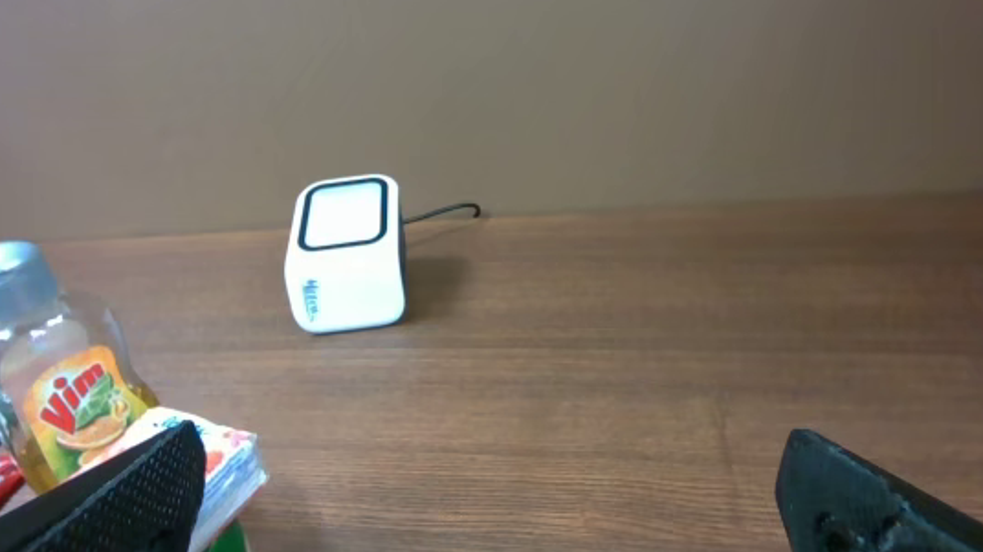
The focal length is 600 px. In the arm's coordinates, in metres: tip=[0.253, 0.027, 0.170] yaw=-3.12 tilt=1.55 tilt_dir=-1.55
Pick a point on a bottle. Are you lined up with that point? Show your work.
Bottle: pixel (66, 395)
Where the gripper would land if lowered straight down: below the image
Error right in the image ≈ -0.211 m
Error up in the image ≈ 0.147 m
Image right, in the arm's axes = (cos(yaw), sin(yaw)) = (cos(-3.12), sin(-3.12)) = (-1.000, -0.022)
Image up, in the arm's axes = (-sin(yaw), cos(yaw)) = (0.022, -1.000)
Move = error right × image right + error up × image up = -0.211 × (-1.000, -0.022) + 0.147 × (0.022, -1.000) = (0.214, -0.142) m
New position = tip + move = (0.253, 0.027) + (0.214, -0.142) = (0.467, -0.115) m
Length of the move = √(0.214² + (-0.142)²) = 0.257 m
Lined up (within 0.02 m)? 0.257 ≥ 0.02, so no
